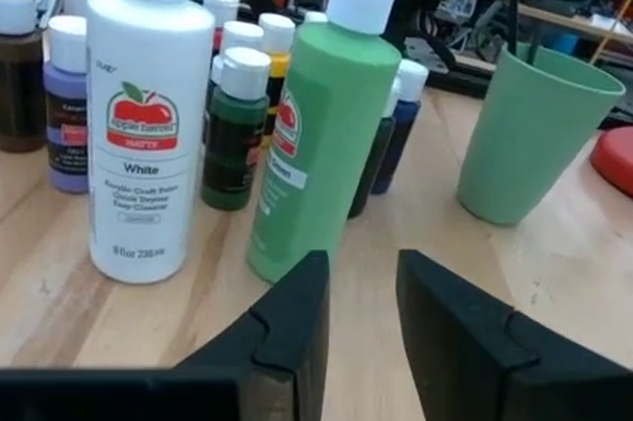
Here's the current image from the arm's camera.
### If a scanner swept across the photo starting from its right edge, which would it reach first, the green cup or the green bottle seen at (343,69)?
the green cup

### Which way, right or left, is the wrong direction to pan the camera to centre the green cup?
left

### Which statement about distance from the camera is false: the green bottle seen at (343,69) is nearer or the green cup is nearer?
the green cup is nearer

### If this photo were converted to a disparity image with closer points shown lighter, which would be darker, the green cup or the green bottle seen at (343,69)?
the green cup

